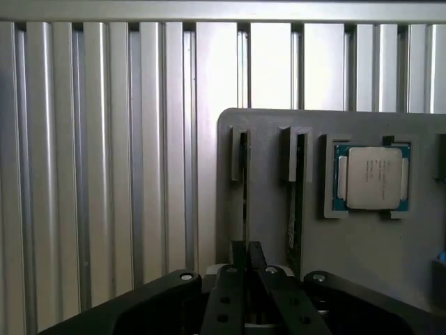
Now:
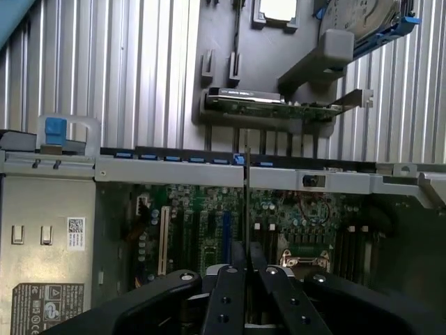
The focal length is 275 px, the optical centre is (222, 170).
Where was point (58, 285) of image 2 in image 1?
out of view
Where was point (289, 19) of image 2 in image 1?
[397, 206]
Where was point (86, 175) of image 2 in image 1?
out of view
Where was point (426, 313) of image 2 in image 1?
on the gripper
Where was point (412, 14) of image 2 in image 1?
out of view
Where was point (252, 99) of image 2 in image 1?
out of view
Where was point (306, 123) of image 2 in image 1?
out of view
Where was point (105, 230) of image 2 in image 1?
out of view
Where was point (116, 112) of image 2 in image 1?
out of view
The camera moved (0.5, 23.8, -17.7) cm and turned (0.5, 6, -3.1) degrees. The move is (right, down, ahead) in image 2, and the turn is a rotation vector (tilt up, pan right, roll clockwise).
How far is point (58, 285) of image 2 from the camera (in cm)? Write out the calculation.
Match in image 1: out of view, so can't triangulate
Depth by eye ≈ 20.8 cm
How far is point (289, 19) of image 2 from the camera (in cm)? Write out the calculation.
Match in image 1: (397, 206)
Lens distortion: small
With the camera's turn undone = (397, 206) rotated by (-0.5, -6, 3.1) degrees = (357, 214)
Parallax in y = 214 - 19 = 195 px
Pixels from centre = 214 - 170 = 44 px
Depth = (focal length × move down - pixels from centre × move ahead) / parallax = (275 × 23.8 - 44 × (-17.7)) / 195 = (6545 - (-778.8)) / 195 = 7323.8 / 195 = 37.6 cm
